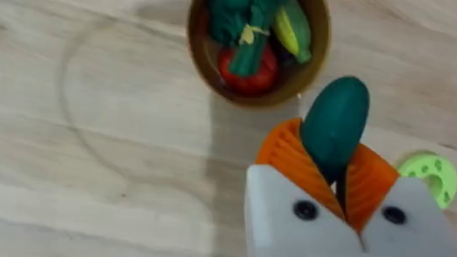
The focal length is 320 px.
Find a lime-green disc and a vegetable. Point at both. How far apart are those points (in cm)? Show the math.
Lime-green disc: pixel (427, 166), depth: about 43.3 cm
Vegetable: pixel (252, 86), depth: about 36.2 cm
Difference in the image plane: about 26.2 cm
Depth difference = 43.3 - 36.2 = 7.1 cm
Straight-line distance = sqrt(difference in the image plane^2 + depth difference^2) = sqrt(26.2^2 + 7.1^2) = 27.1 cm
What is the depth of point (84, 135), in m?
0.40
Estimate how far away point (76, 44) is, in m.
0.39
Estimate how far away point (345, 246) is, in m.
0.11
